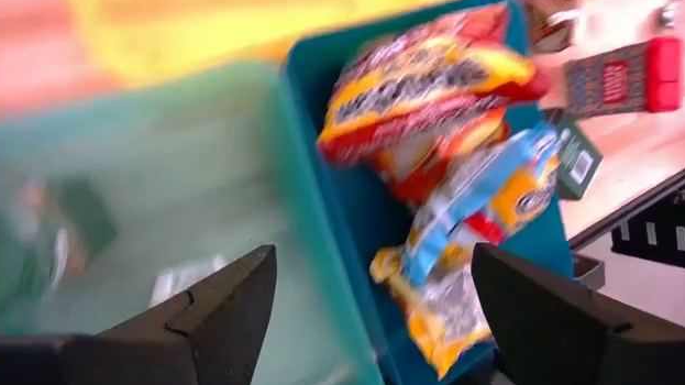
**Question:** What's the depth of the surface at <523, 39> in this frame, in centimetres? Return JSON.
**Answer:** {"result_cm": 25.8}

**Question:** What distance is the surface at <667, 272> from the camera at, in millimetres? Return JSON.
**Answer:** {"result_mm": 684}

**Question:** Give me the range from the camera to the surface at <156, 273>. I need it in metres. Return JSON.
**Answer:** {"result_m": 0.237}

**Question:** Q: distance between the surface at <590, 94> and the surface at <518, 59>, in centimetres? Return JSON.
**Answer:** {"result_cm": 23.3}

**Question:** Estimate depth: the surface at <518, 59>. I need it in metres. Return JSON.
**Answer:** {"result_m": 0.186}

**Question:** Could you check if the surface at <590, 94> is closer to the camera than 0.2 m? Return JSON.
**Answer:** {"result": false}

